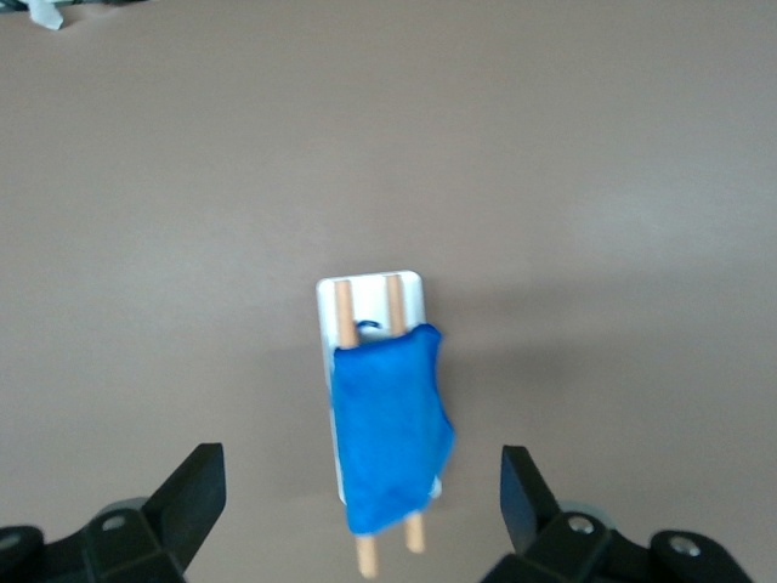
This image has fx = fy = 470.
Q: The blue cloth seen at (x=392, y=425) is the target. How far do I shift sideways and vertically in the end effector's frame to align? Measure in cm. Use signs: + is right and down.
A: [1.0, 6.0]
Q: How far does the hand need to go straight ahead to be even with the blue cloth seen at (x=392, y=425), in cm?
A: 20.9
